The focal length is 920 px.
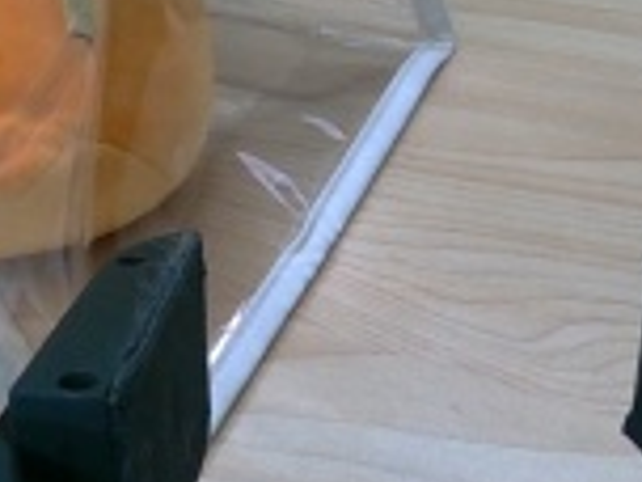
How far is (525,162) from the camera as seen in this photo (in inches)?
11.09

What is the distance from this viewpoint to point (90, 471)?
74 millimetres

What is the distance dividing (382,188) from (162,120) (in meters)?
0.07

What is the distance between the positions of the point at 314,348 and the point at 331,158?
2.91 inches

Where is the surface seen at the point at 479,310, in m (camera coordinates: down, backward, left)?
(0.019, -0.246, -0.043)

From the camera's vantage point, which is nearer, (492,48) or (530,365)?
(530,365)

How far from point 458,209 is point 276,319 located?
0.07 m

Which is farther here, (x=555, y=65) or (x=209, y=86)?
(x=555, y=65)

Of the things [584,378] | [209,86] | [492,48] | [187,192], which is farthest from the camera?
[492,48]

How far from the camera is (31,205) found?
220 mm

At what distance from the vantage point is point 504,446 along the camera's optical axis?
21.7 centimetres

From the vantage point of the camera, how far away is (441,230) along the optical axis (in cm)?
26.8

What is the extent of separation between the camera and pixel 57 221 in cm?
22.7

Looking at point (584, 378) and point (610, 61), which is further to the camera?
point (610, 61)

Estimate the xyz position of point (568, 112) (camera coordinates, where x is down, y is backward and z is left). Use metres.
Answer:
(-0.041, -0.295, -0.080)

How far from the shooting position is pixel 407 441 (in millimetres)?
222

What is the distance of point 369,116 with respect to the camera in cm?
29.7

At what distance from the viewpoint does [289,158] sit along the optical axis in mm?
298

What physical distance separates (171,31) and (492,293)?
11.1 cm

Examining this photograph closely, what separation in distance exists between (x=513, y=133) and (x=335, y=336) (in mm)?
94

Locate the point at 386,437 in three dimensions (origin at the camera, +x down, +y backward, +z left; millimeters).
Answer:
(48, -224, -16)

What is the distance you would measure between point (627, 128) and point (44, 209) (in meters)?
0.18

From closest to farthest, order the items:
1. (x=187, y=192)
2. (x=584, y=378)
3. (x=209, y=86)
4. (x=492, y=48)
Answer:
(x=584, y=378) < (x=209, y=86) < (x=187, y=192) < (x=492, y=48)
